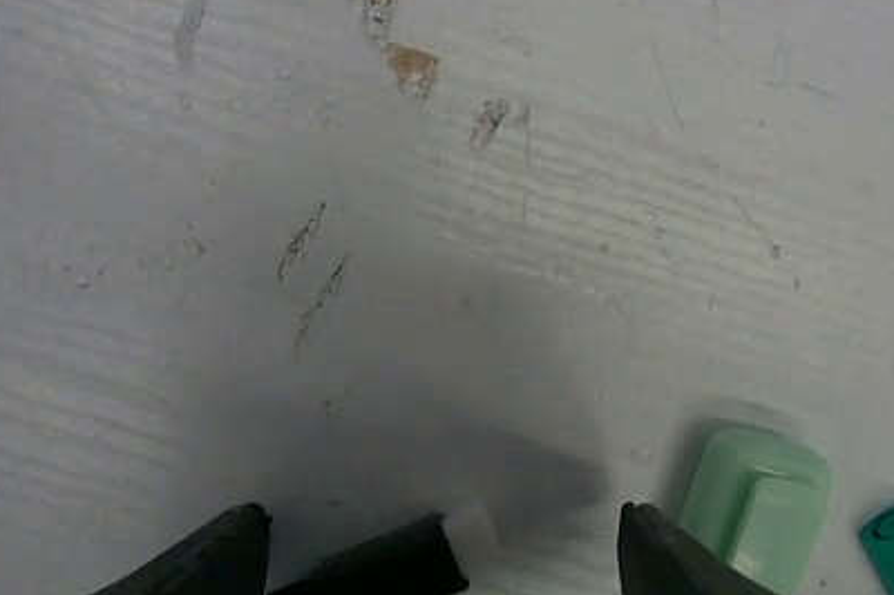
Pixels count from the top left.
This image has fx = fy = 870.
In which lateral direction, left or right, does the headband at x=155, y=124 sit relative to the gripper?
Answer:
I can't spot any headband.
